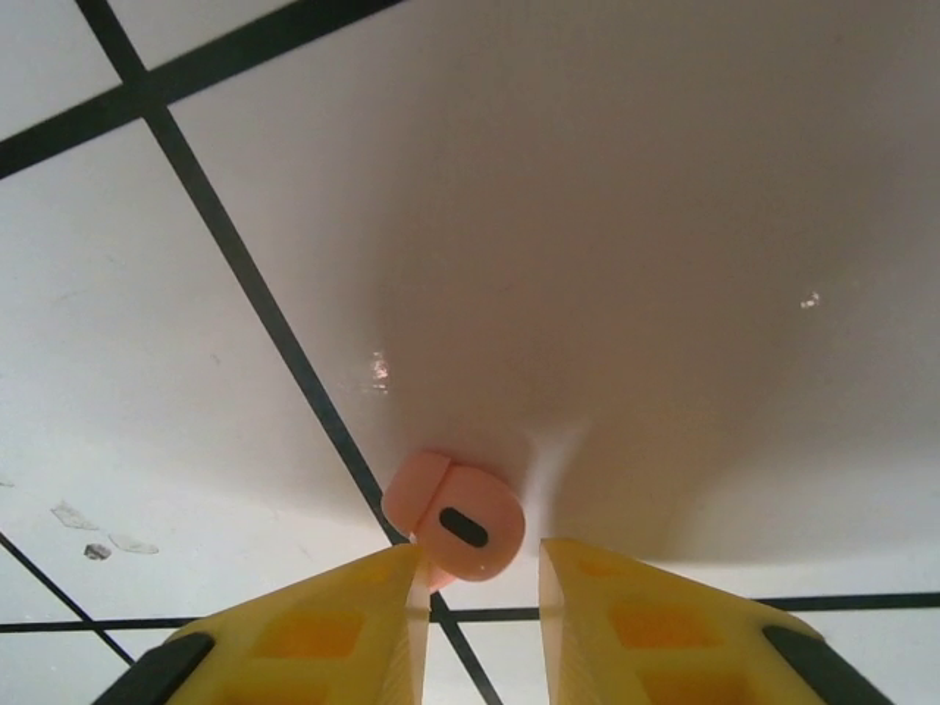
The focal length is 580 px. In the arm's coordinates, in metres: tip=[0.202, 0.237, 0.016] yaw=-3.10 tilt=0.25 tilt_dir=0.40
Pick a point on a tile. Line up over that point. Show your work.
Tile: at (157, 425)
Spot straight below the gripper: (482, 572)
Offset right in the picture: about -0.059 m
Offset up in the picture: about 0.016 m
Picture right, in the arm's axes = (cos(yaw), sin(yaw)) = (cos(-3.10), sin(-3.10)) = (-0.999, -0.042)
Picture up, in the arm's axes = (-sin(yaw), cos(yaw)) = (0.042, -0.999)
Move = offset right * picture right + offset up * picture up = -0.059 * (-0.999, -0.042) + 0.016 * (0.042, -0.999) = (0.060, -0.014) m
New position = tip + move = (0.202, 0.237) + (0.060, -0.014) = (0.262, 0.223) m
Distance to move = sqrt(0.060^2 + (-0.014)^2) = 0.062 m
Lined up before the move (within 0.02 m)? 0.062 >= 0.02, so no
